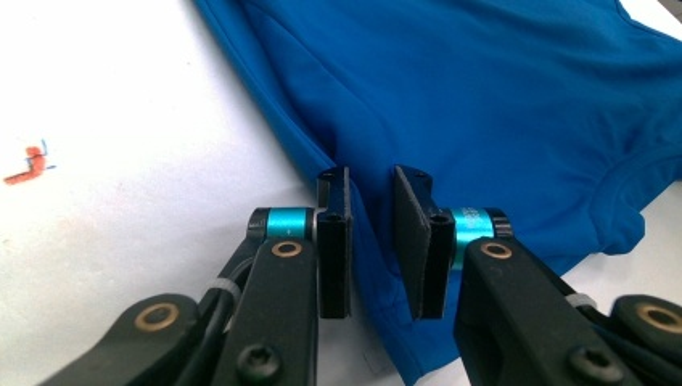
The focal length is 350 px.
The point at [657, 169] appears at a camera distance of 19 centimeters.
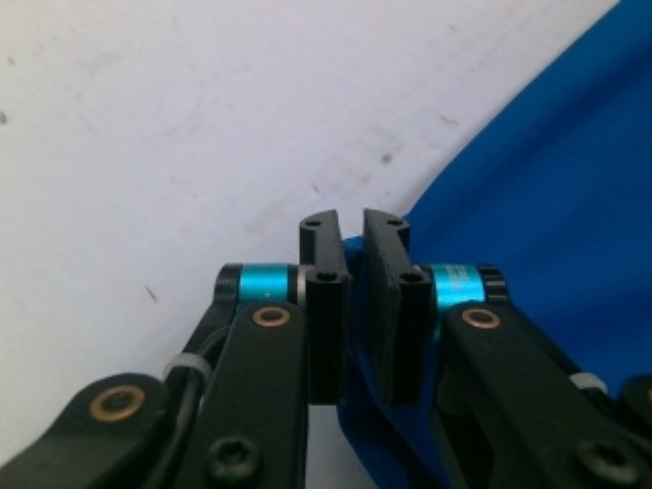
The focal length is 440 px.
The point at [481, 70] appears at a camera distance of 19 centimeters.
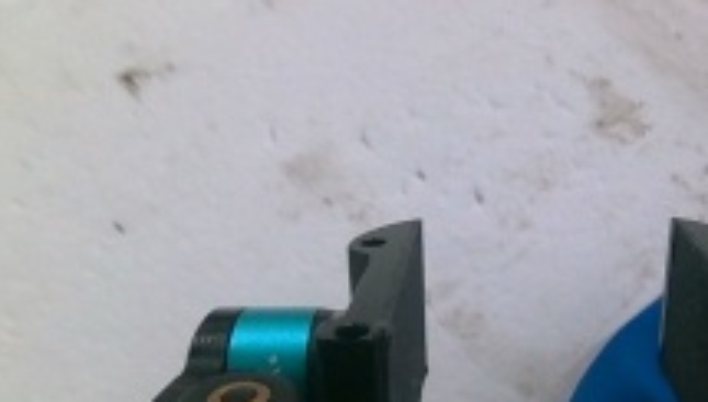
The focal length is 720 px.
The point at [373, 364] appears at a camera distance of 8 centimeters.
